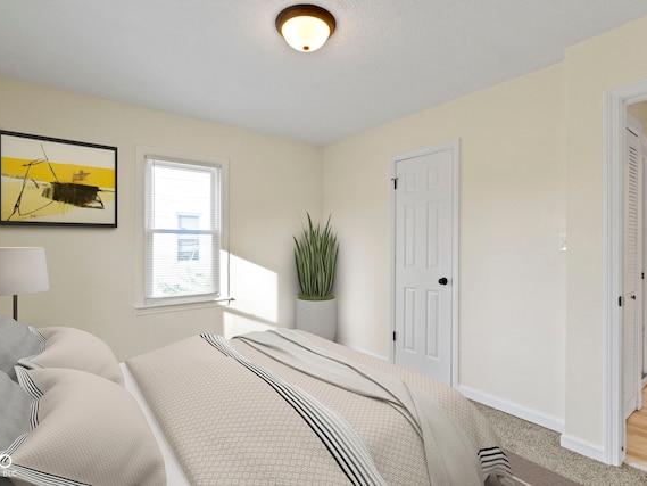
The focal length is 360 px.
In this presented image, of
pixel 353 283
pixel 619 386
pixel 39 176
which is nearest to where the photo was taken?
pixel 619 386

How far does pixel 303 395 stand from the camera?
52.3 inches

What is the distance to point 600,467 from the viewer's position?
1996mm

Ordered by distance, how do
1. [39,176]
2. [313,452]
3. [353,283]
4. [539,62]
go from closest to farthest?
1. [313,452]
2. [539,62]
3. [39,176]
4. [353,283]

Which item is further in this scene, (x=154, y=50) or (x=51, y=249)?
(x=51, y=249)

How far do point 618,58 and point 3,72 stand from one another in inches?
161

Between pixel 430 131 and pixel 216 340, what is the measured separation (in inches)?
101

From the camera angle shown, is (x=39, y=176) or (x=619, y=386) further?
(x=39, y=176)

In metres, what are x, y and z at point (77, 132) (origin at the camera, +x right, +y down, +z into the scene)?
(-2.04, -0.92, 3.00)

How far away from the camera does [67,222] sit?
2957 millimetres

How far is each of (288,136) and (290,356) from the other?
290 centimetres

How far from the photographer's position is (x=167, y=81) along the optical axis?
9.00ft

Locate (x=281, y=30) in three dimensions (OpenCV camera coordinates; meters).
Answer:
(-0.24, -1.20, 2.02)

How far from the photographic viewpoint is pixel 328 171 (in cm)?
449

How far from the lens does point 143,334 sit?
330cm

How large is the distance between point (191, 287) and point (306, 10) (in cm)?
270

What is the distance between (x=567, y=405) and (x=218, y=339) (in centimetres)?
218

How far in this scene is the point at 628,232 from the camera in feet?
7.80

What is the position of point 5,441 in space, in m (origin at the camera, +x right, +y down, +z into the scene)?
(-0.72, 0.45, 0.82)

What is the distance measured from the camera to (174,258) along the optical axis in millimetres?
3502

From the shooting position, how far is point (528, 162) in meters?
2.59

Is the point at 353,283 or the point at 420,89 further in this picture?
the point at 353,283

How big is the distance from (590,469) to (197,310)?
10.7ft
